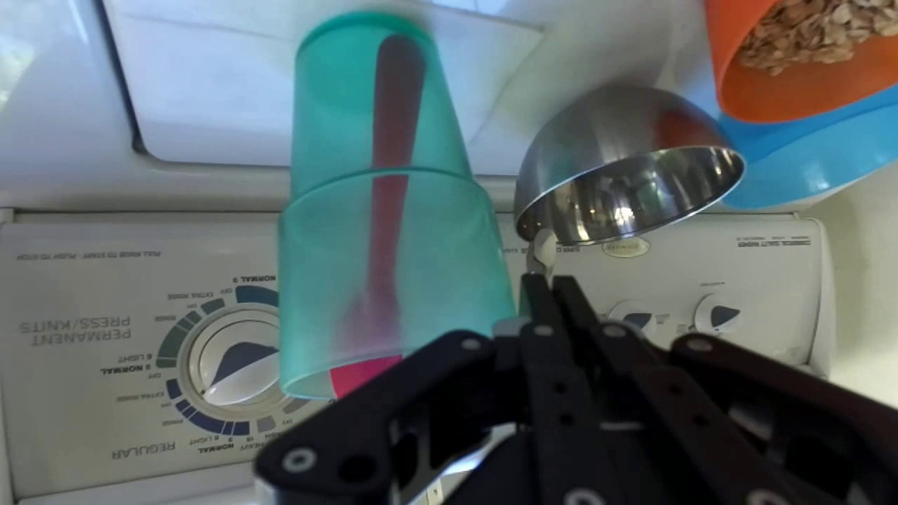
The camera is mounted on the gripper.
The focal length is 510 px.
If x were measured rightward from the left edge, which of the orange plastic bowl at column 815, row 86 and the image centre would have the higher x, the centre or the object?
the object
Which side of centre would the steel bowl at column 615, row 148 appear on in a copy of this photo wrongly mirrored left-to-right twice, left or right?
right
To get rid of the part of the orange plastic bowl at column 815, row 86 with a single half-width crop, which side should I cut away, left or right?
right
